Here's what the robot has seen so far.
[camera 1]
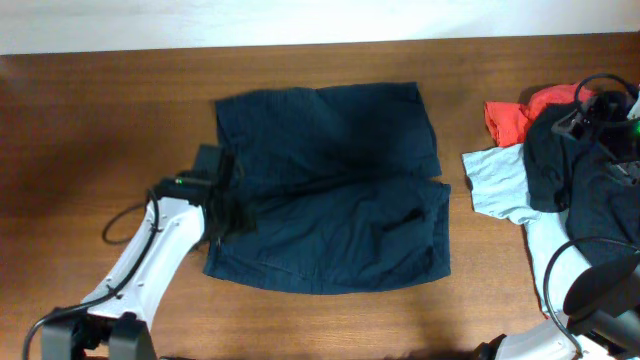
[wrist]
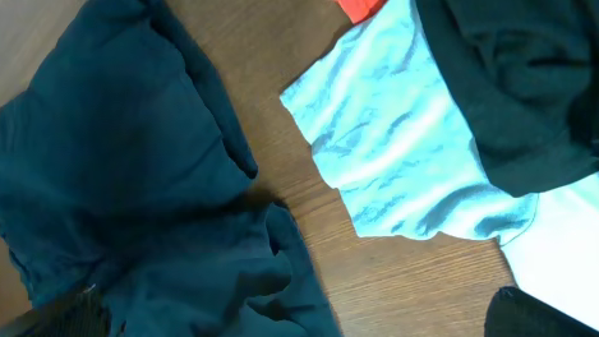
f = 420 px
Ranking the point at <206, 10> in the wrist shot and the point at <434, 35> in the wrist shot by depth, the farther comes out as the point at <206, 10> in the wrist shot.
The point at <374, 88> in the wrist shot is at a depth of 30.1 cm.
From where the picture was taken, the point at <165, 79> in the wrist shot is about 39.5 cm away.
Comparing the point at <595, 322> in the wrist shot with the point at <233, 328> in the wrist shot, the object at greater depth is the point at <233, 328> in the wrist shot.
